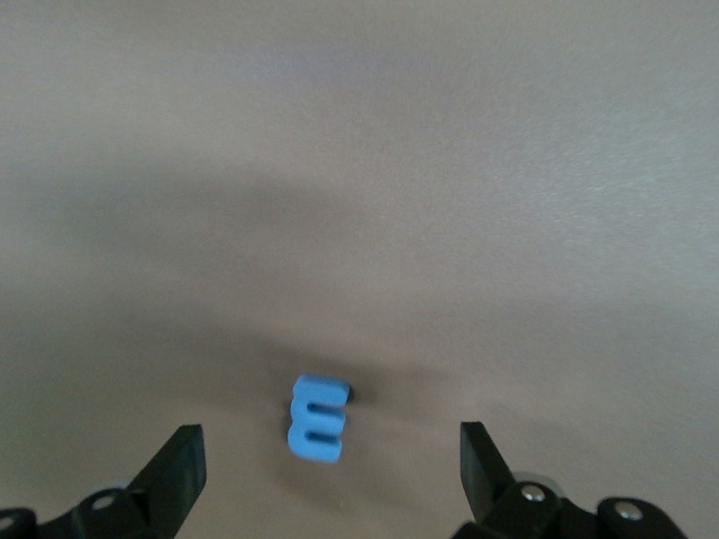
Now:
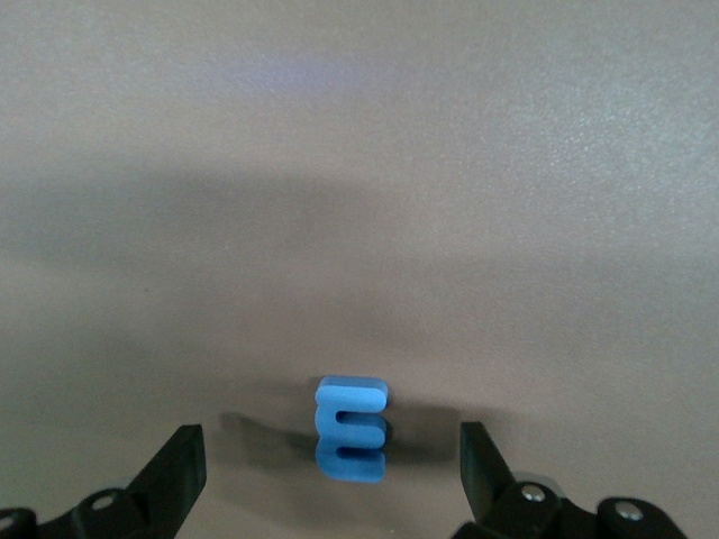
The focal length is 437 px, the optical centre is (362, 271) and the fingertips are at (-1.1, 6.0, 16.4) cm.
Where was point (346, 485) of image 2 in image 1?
[309, 463]
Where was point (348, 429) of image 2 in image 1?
[316, 418]
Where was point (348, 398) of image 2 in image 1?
[318, 392]
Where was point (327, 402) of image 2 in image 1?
[301, 395]
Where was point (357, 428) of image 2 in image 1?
[323, 418]
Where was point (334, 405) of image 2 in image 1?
[306, 398]
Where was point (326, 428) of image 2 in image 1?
[299, 416]
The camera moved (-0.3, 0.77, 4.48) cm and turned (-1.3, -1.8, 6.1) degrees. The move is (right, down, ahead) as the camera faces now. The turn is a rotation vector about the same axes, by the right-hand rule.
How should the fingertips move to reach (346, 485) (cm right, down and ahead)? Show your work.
Match in image 1: (309, 463)
Lens distortion: small
With the camera's turn undone = (309, 463) rotated by (1.3, 1.8, -6.1) degrees = (343, 455)
Shift in y = 455 - 485 = -30 px
Pixels from centre = 455 - 271 = 184 px
Depth = (focal length · move down - pixels from centre · move ahead) / shift = (437 · 0.77 - 184 · 4.48) / (-30) = (336.49 - 824.32) / (-30) = -487.83 / (-30) = 16.3 cm
Right of the camera = (x - centre x) · depth / focal length = (346 - 362) · 16.3 / 437 = -0.6 cm
Down from the camera = (y - centre y) · depth / focal length = (485 - 271) · 16.3 / 437 = 8.0 cm
From the fingertips = (right, down, depth) - fingertips = (-0.6, 8.0, 16.3) - (-1.1, 6.0, 16.4) = (0.5, 2.0, -0.1) cm
Between the fingers? no
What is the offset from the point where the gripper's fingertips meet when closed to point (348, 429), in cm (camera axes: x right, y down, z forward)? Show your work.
Match in image 1: (316, 418)
Lens distortion: small
With the camera's turn undone = (316, 418) rotated by (1.3, 1.8, -6.1) degrees = (345, 410)
Shift in y = 410 - 429 = -19 px
Pixels from centre = 410 - 271 = 139 px
Depth = (focal length · move down - pixels from centre · move ahead) / shift = (437 · 0.77 - 139 · 4.48) / (-19) = (336.49 - 622.72) / (-19) = -286.23 / (-19) = 15.1 cm
Right of the camera = (x - centre x) · depth / focal length = (348 - 362) · 15.1 / 437 = -0.5 cm
Down from the camera = (y - centre y) · depth / focal length = (429 - 271) · 15.1 / 437 = 5.5 cm
From the fingertips = (right, down, depth) - fingertips = (-0.5, 5.5, 15.1) - (-1.1, 6.0, 16.4) = (0.6, -0.5, -1.3) cm
Between the fingers? yes
